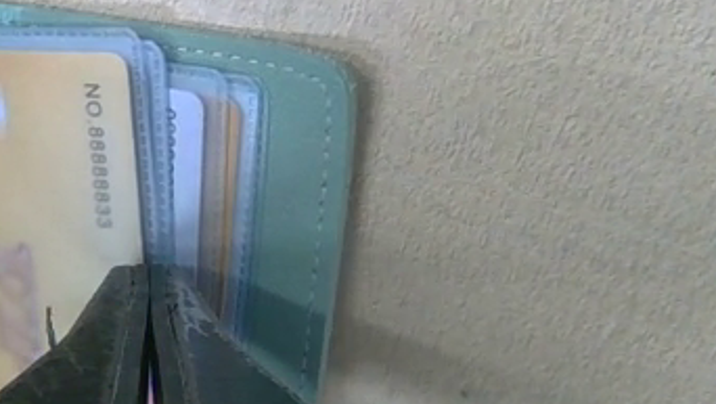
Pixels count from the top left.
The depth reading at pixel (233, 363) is 98 mm.
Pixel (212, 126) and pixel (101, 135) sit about 19 mm from each other.
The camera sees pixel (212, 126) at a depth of 142 mm.
